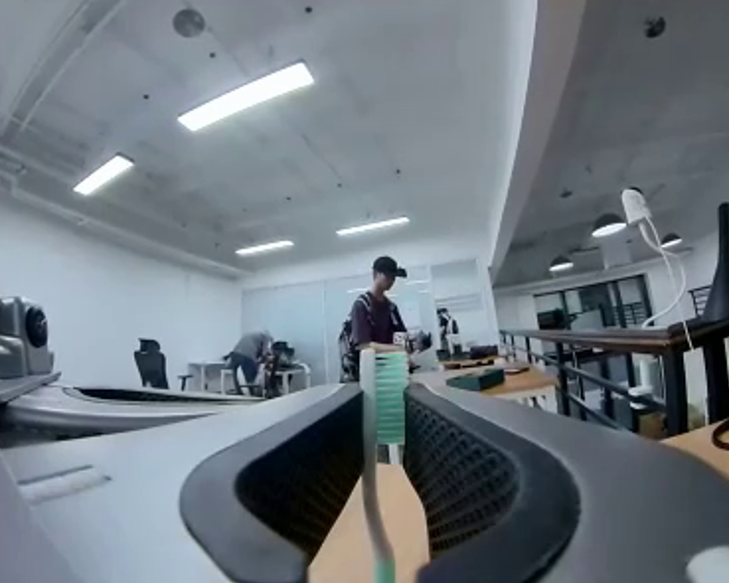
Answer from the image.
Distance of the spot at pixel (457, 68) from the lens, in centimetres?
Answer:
Approximately 223.5 centimetres
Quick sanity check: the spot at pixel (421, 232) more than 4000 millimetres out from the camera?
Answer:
Yes
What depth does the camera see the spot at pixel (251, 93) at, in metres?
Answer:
Approximately 1.658 metres
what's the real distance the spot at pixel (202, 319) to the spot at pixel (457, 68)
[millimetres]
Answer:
Approximately 5736 millimetres
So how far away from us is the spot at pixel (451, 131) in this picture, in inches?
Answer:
Approximately 125.6 inches
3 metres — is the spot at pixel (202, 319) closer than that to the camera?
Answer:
No
